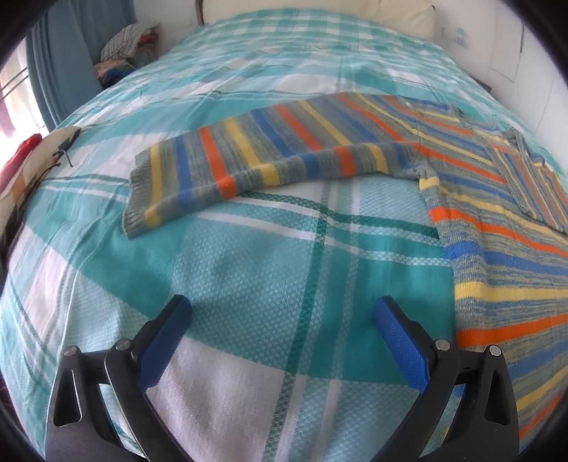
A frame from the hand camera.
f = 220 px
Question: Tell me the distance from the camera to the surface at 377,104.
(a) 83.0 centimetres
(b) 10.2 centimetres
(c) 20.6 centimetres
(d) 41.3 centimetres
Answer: c

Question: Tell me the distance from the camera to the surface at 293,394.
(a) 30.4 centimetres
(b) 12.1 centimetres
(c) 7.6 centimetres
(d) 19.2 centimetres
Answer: c

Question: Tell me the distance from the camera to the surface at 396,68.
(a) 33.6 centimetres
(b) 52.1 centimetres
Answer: a

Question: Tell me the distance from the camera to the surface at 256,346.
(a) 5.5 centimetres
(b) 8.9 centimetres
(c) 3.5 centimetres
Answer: b

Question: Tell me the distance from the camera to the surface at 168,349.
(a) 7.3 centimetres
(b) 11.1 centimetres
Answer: a

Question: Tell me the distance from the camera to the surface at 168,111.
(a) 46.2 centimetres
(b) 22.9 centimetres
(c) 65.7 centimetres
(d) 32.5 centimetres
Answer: b

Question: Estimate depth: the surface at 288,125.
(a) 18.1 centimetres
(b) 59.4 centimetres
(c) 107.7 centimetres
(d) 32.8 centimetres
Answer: a

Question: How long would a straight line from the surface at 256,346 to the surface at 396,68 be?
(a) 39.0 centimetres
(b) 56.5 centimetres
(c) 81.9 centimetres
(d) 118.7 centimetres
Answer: b

